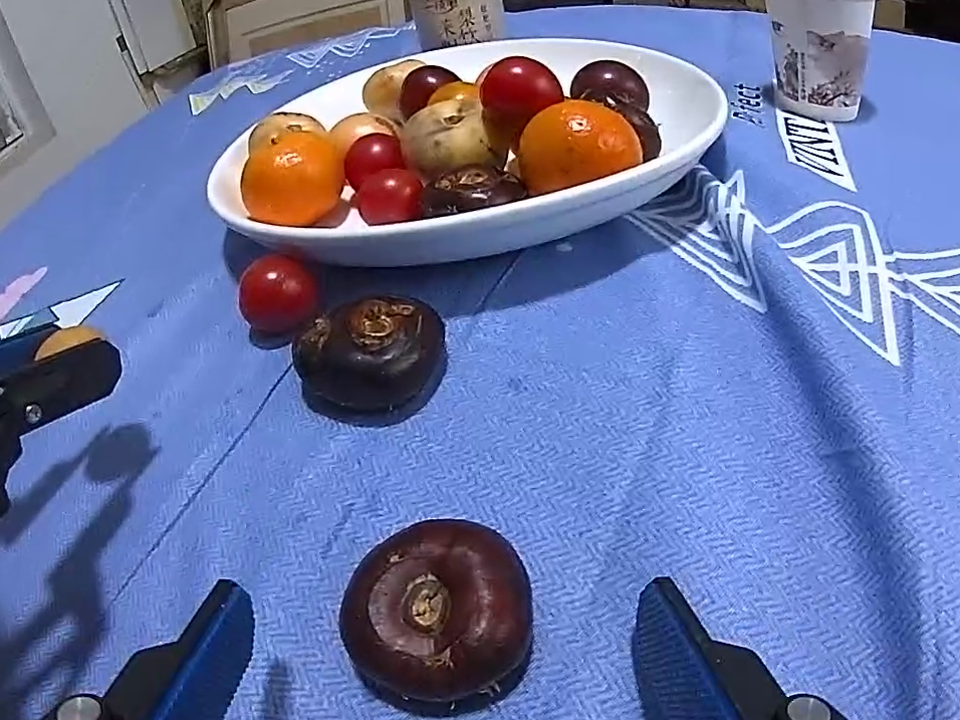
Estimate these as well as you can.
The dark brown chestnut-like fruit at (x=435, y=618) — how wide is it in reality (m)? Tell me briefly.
The true width of the dark brown chestnut-like fruit at (x=435, y=618) is 0.04 m.
